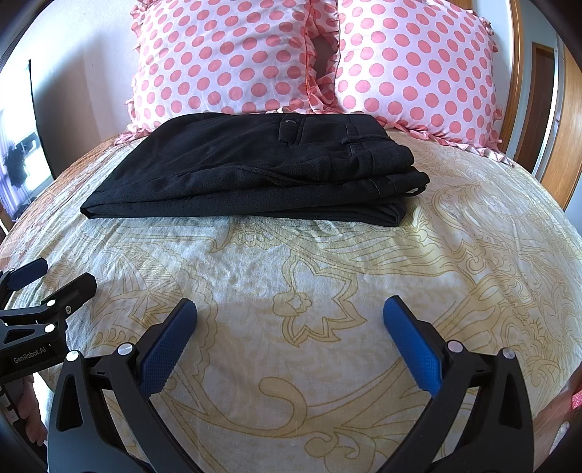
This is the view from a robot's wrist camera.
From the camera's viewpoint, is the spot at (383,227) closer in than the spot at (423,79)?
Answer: Yes
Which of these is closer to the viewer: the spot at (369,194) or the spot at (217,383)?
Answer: The spot at (217,383)
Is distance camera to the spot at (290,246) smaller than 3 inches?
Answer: No
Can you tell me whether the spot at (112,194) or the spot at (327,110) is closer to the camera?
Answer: The spot at (112,194)
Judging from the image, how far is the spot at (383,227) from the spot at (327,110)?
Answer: 11.4 inches
